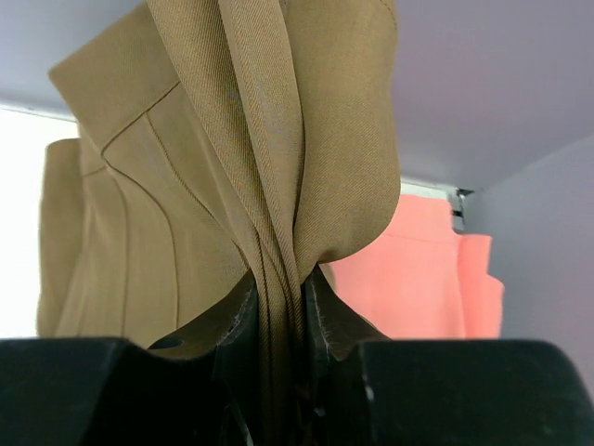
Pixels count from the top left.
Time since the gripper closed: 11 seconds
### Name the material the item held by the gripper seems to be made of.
Woven fabric

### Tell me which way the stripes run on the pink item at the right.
The pink item at the right has no stripes; it looks plain.

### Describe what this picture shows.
A black gripper pinches a folded olive-brown cloth item above a white surface, with a pink item behind it and pale grey walls around.

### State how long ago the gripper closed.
The gripper closed 11 seconds ago.

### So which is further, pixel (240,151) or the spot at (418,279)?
spot at (418,279)

